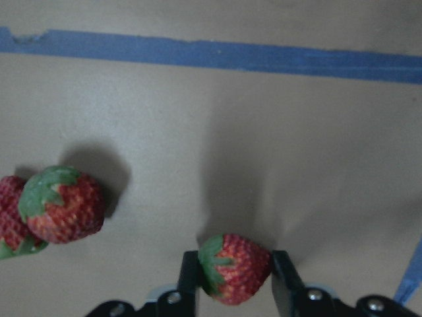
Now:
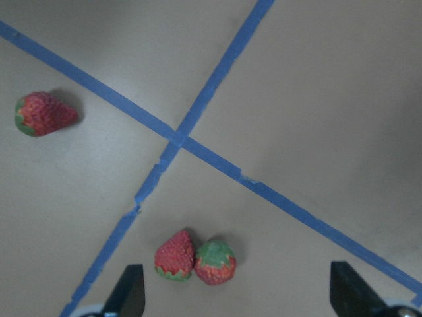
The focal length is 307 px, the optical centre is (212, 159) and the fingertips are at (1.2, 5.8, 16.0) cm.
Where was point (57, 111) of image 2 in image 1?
out of view
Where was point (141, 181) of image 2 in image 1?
out of view
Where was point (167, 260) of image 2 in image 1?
out of view
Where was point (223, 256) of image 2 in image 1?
[45, 192]
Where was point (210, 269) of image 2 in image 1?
[38, 219]
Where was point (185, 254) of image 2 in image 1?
[4, 213]
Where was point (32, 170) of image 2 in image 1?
out of view
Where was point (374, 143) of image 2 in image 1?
out of view
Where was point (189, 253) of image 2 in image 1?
[12, 209]
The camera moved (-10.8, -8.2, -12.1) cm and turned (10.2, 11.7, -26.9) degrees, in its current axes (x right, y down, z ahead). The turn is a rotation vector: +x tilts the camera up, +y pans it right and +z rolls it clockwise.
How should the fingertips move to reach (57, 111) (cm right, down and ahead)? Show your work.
Match in image 1: out of view, so can't triangulate
Depth ≈ 21.1 cm
Right of the camera = (x - centre x) × depth / focal length = (57 - 212) × 21.1 / 307 = -10.7 cm
Down from the camera = (y - centre y) × depth / focal length = (111 - 159) × 21.1 / 307 = -3.3 cm
From the fingertips = (right, down, depth) - fingertips = (-10.7, -3.3, 21.1) - (1.2, 5.8, 16.0) = (-11.9, -9.1, 5.1) cm
Between the fingers? no
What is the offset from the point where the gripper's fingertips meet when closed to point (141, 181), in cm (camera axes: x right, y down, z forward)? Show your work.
Match in image 1: out of view, so can't triangulate
Depth ≈ 23.9 cm
Right of the camera = (x - centre x) × depth / focal length = (141 - 212) × 23.9 / 307 = -5.5 cm
Down from the camera = (y - centre y) × depth / focal length = (181 - 159) × 23.9 / 307 = 1.7 cm
From the fingertips = (right, down, depth) - fingertips = (-5.5, 1.7, 23.9) - (1.2, 5.8, 16.0) = (-6.7, -4.1, 7.9) cm
Between the fingers? no
